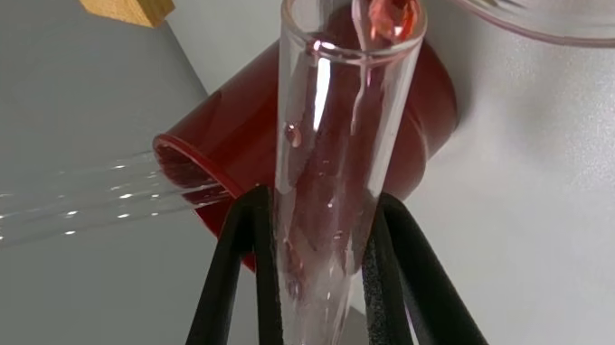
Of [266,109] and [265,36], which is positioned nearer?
[266,109]

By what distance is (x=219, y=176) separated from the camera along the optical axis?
0.587ft

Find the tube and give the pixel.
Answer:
[335,139]

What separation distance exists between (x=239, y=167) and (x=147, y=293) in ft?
1.020

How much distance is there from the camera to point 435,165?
26.9 cm

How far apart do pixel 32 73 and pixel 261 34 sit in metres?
0.149

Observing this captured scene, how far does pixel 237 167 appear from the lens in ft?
0.593

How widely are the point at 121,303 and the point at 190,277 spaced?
62 mm

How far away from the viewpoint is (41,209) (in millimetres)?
376

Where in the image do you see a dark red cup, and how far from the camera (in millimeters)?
(239, 134), 188 millimeters

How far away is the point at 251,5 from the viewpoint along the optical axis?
0.953ft

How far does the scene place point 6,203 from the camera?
35.9 centimetres

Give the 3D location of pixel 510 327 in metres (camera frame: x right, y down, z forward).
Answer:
(0.113, 0.087, 0.326)

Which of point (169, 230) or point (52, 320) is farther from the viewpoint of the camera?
point (169, 230)

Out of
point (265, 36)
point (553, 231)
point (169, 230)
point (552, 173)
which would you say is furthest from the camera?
point (169, 230)

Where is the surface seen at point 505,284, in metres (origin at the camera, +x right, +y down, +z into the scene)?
(0.099, 0.057, 0.298)

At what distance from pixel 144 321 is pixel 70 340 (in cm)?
6.1

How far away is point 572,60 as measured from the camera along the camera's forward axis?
0.576 ft

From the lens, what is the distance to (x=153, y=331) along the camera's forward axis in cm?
47.1
